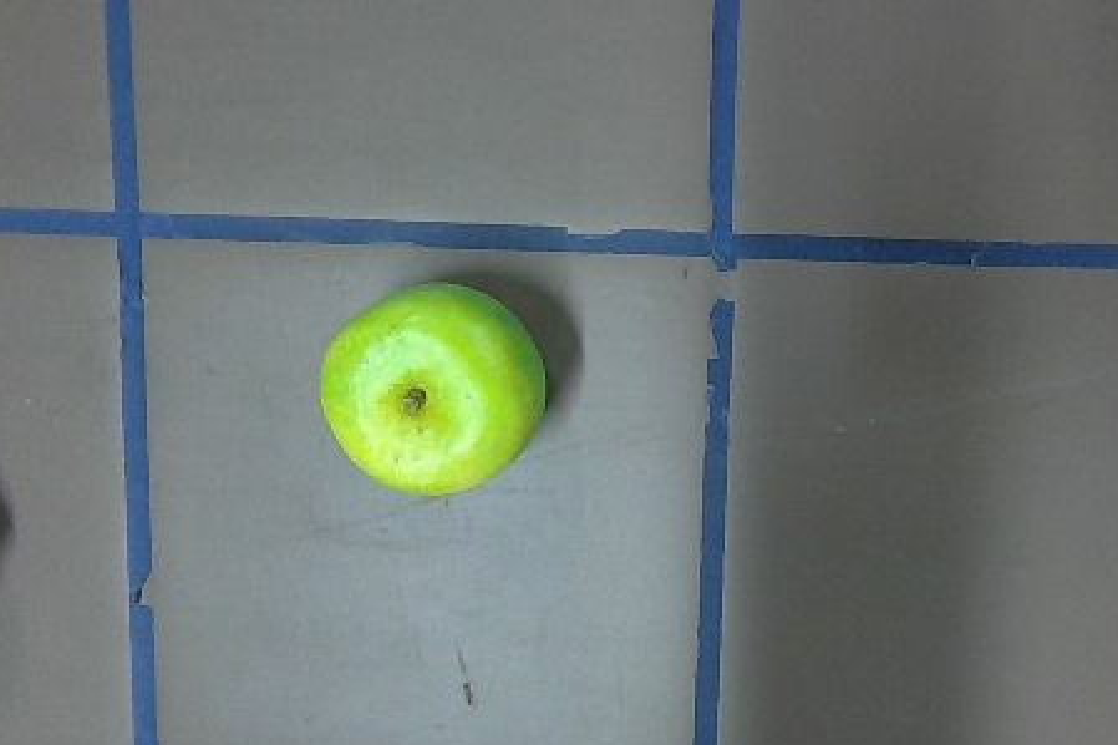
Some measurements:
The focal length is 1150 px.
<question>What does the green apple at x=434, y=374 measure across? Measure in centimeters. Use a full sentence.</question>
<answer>For the green apple at x=434, y=374, the width is 7.9cm.</answer>
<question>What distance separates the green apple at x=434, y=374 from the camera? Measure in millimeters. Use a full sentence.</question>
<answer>Along the camera's viewing axis, the green apple at x=434, y=374 is 415mm out.</answer>
